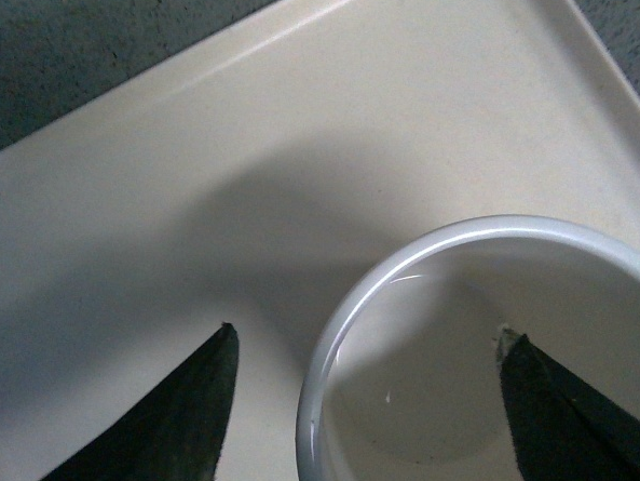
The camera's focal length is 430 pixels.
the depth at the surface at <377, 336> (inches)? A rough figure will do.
6 inches
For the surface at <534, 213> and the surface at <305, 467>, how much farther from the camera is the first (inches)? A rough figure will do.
3 inches
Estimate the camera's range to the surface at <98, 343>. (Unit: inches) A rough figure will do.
7 inches
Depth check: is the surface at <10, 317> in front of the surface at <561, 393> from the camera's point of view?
nope
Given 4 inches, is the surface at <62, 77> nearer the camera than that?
nope
